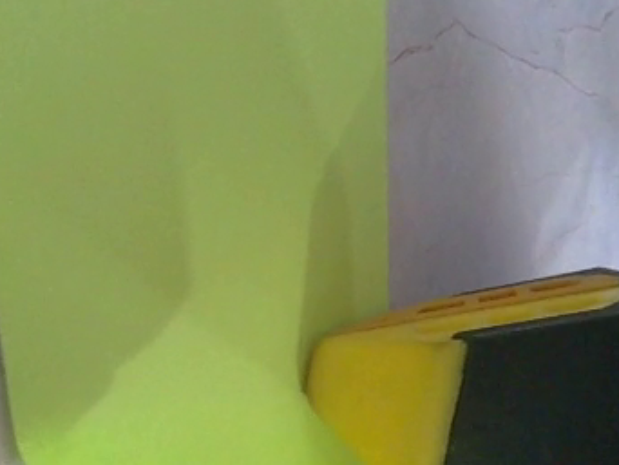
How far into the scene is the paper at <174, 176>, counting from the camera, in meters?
The range from the camera to the paper at <174, 176> is 0.121 meters.

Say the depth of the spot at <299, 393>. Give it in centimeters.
Along the camera's viewing axis, the spot at <299, 393> is 15.1 centimeters out.

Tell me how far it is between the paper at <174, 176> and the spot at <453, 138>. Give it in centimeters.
As the crow flies, the paper at <174, 176> to the spot at <453, 138> is 8.8 centimeters.

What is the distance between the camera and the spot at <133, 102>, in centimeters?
From the viewpoint of this photo, the spot at <133, 102> is 11.4 centimeters away.

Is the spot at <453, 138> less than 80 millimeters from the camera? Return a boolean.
false

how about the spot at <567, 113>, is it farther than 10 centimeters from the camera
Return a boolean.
true

